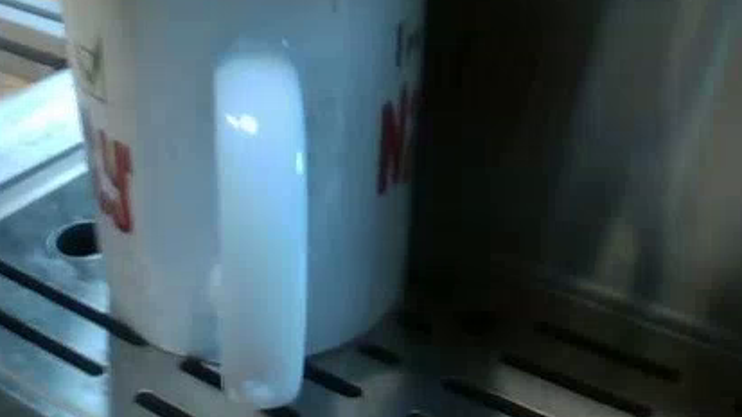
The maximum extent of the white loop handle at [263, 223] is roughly 6.9 cm.
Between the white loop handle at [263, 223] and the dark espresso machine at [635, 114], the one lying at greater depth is the dark espresso machine.
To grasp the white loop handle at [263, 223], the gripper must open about 1.6 cm.
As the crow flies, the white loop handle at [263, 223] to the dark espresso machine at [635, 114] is 10.4 cm.
